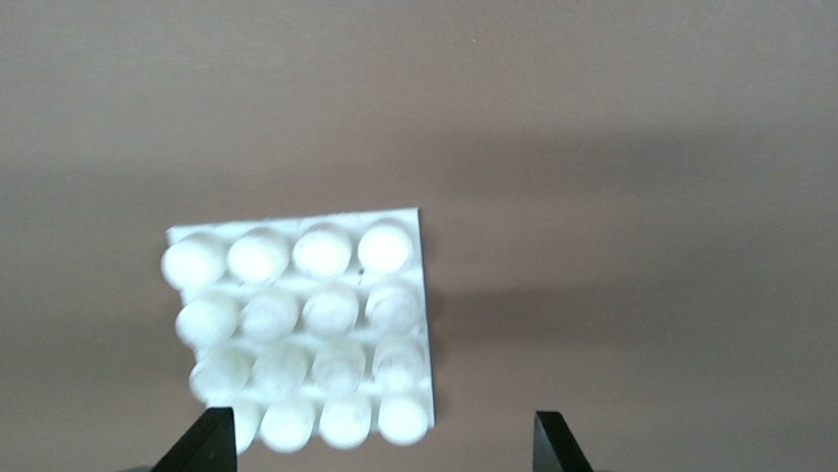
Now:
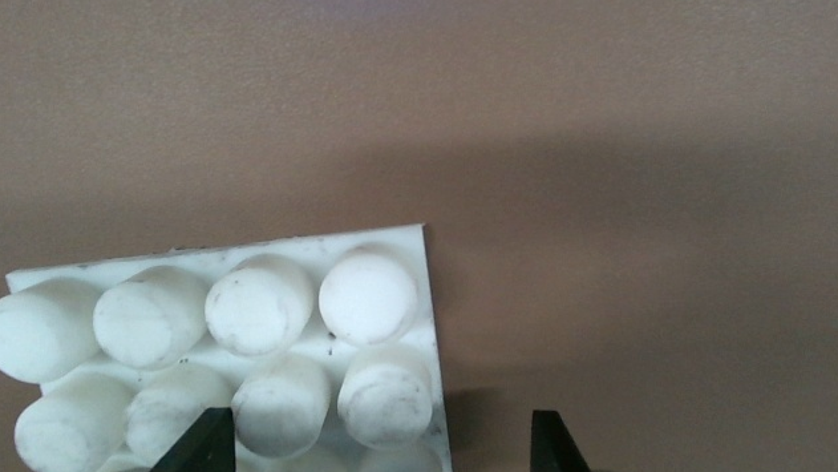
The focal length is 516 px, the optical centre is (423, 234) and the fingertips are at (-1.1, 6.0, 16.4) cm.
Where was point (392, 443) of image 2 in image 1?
[395, 333]
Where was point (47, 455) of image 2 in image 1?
[195, 334]
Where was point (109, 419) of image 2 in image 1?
[230, 316]
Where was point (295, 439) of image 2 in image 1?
[340, 329]
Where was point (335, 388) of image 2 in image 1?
[363, 301]
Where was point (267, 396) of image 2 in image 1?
[326, 303]
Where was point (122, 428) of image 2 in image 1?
[240, 321]
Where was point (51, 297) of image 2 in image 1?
[200, 243]
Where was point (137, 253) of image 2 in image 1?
[247, 218]
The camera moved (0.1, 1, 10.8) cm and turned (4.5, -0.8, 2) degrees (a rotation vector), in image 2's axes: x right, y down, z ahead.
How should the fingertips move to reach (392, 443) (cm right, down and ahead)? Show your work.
Same point in image 1: (395, 333)
Lens distortion: small
With the camera's turn undone = (395, 333) rotated by (-4.5, 0.8, -2) degrees = (406, 376)
Parallax in y = 376 − 443 = -67 px
Pixels from centre = 376 − 234 = 142 px
Depth = (focal length × move down − pixels from centre × move ahead) ÷ parallax = (516 × 1 − 142 × 10.8) ÷ (-67) = (516 − 1533.6) ÷ (-67) = -1017.6 ÷ (-67) = 15.2 cm
Right of the camera = (x − centre x) × depth ÷ focal length = (392 − 423) × 15.2 ÷ 516 = -0.9 cm
Down from the camera = (y − centre y) × depth ÷ focal length = (443 − 234) × 15.2 ÷ 516 = 6.2 cm
From the fingertips = (right, down, depth) − fingertips = (-0.9, 6.2, 15.2) − (-1.1, 6.0, 16.4) = (0.2, 0.2, -1.2) cm
Would closing now pinch that exact spot? yes
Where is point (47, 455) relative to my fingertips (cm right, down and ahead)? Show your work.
Same point in image 1: (195, 334)
Lens distortion: small
With the camera's turn undone = (195, 334) rotated by (-4.5, 0.8, -2) degrees = (204, 384)
Parallax in x = 204 − 47 = 157 px
Pixels from centre = 204 − 423 = -219 px
Depth = (focal length × move right − pixels from centre × move ahead) ÷ parallax = (516 × 0.1 − (-219) × 10.8) ÷ 157 = (51.6 − (-2365.2)) ÷ 157 = 2416.8 ÷ 157 = 15.4 cm
Right of the camera ≈ -11.4 cm
Down from the camera ≈ 6.7 cm
From the fingertips = (right, down, depth) − fingertips = (-11.4, 6.7, 15.4) − (-1.1, 6.0, 16.4) = (-10.3, 0.7, -1.0) cm
Would closing now pinch that exact spot? no
